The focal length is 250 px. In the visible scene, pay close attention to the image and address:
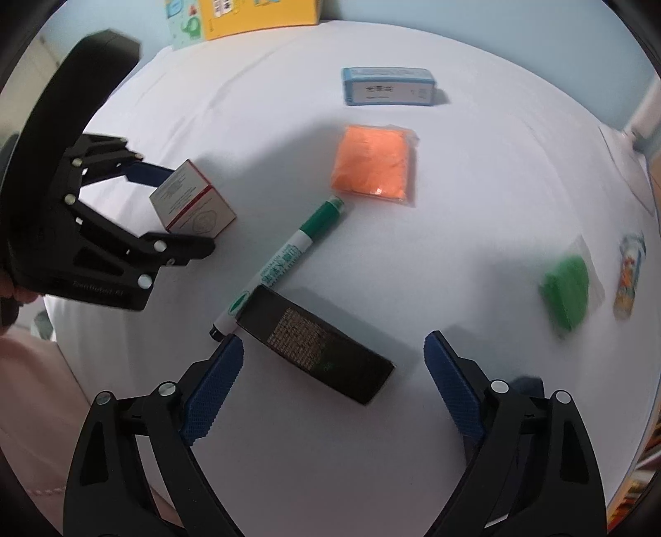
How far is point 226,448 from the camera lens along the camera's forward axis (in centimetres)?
11.5

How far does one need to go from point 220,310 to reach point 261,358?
40 millimetres

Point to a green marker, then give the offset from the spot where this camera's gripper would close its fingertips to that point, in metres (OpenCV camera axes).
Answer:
(285, 258), offset (-0.028, -0.042, 0.012)

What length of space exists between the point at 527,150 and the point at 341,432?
0.853 feet

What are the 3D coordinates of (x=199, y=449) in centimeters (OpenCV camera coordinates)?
(-8.7, 11.7, 11.5)

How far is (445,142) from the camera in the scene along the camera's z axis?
16.7 centimetres

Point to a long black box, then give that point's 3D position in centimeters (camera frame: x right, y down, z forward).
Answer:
(316, 345), at (-0.8, 3.4, 10.9)

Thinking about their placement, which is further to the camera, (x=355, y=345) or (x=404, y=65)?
(x=404, y=65)

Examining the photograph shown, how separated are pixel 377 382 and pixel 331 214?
96 mm

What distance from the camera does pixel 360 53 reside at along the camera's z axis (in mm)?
228

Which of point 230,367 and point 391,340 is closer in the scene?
point 230,367

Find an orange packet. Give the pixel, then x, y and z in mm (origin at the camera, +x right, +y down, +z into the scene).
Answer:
[374,163], at (25, -65, 147)

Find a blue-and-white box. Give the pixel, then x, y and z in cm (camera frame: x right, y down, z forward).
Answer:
[388, 87], at (4.6, -15.1, 16.9)

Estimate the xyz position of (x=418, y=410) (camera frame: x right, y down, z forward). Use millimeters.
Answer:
(45, 75, 114)

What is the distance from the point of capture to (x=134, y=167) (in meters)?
0.128

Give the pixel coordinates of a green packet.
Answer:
[568, 291]

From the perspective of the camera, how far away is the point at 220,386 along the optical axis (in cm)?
8.3

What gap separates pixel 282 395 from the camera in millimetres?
124

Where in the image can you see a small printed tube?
[628,275]

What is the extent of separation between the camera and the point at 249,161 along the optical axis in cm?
17.9

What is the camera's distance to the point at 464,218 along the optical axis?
0.475 feet

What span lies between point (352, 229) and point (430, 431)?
4.93 inches

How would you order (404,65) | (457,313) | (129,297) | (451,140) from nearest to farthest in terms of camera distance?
(129,297)
(457,313)
(451,140)
(404,65)
